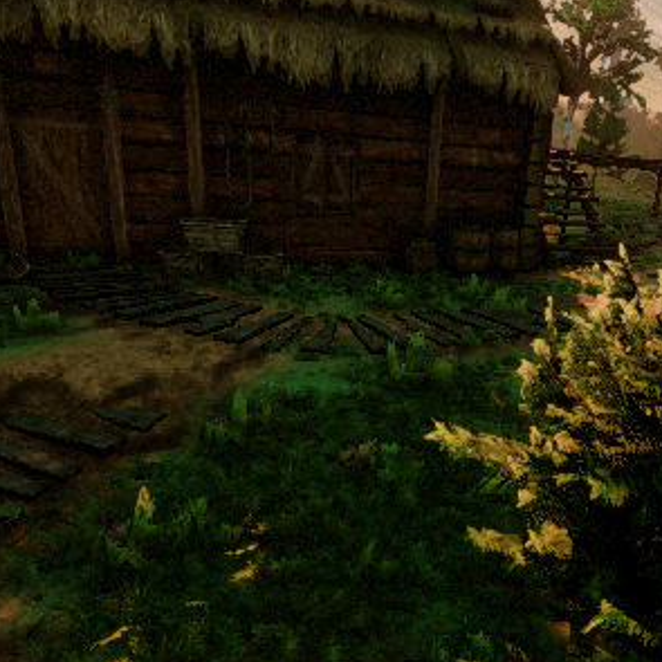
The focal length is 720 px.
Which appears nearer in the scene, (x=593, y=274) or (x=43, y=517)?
(x=43, y=517)

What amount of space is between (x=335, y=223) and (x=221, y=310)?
4.00 meters

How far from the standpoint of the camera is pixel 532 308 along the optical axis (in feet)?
35.3

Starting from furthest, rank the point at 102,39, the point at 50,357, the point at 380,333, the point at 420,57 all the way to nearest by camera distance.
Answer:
the point at 420,57 > the point at 102,39 > the point at 380,333 > the point at 50,357

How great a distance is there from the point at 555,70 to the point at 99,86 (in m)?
7.38

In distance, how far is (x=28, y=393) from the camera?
747 centimetres

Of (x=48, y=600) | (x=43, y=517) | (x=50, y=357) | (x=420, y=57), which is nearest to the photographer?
(x=48, y=600)

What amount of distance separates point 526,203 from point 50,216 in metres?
7.93

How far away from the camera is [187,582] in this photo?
487cm

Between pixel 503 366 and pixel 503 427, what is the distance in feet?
4.96

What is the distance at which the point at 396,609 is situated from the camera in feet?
14.6

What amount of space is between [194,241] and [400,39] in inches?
184

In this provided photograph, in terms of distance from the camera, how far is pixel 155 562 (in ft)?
16.2

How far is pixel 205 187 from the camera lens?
1248cm

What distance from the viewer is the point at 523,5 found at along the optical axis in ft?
45.3

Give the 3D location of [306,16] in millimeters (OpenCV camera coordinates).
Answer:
(-219, -4668, 12227)

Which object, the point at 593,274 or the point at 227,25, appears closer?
the point at 227,25

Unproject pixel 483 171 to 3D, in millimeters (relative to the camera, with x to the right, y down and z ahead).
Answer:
(2894, -2838, 13564)

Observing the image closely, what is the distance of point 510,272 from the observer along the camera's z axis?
1306 cm

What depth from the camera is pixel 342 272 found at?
508 inches

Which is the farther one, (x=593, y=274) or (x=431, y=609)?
(x=593, y=274)

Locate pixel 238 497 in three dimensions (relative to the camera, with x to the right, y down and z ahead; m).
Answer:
(-0.70, 1.36, 5.82)

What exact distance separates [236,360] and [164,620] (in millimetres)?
3855
